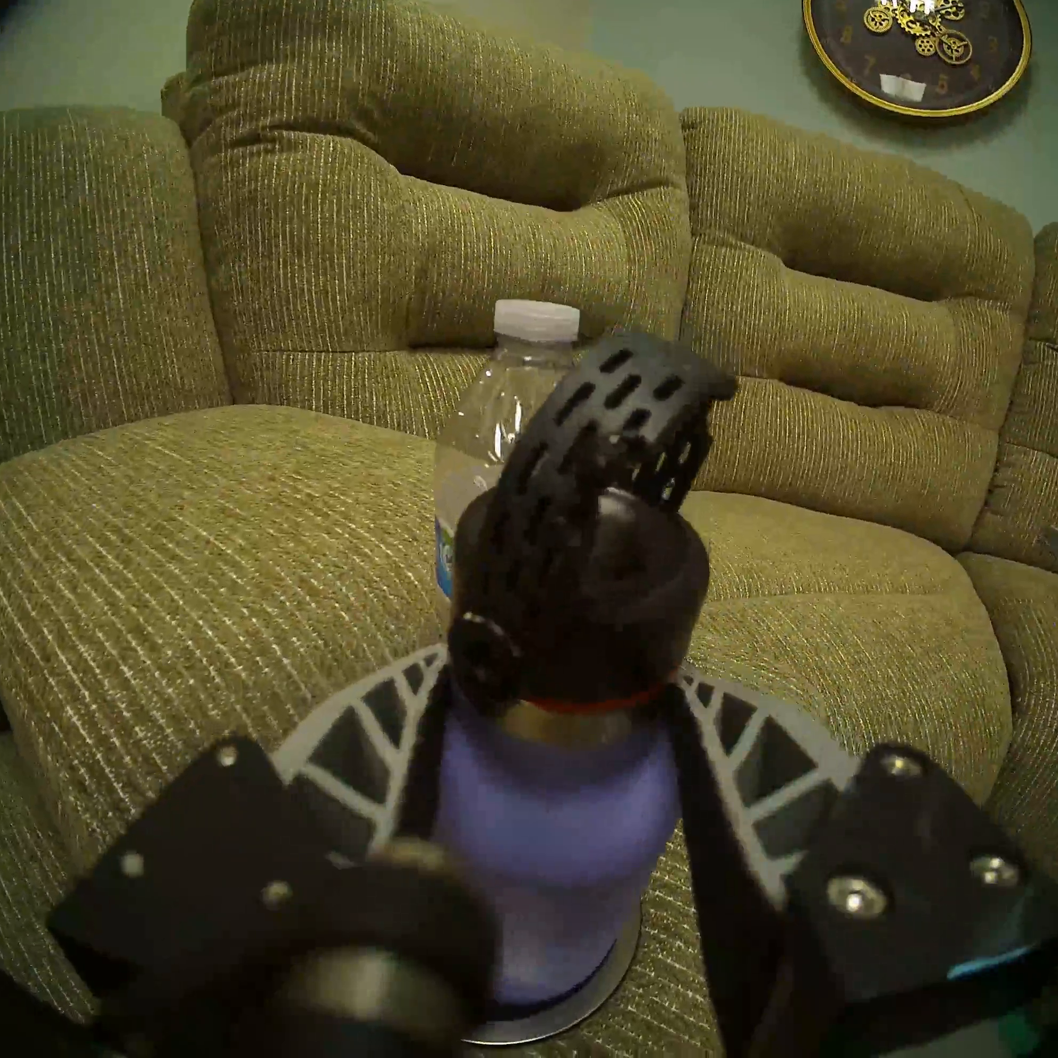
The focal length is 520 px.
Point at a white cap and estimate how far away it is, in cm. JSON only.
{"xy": [536, 321], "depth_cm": 15.8}
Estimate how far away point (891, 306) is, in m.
0.829
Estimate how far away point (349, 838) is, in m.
0.067
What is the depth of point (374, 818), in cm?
6.9
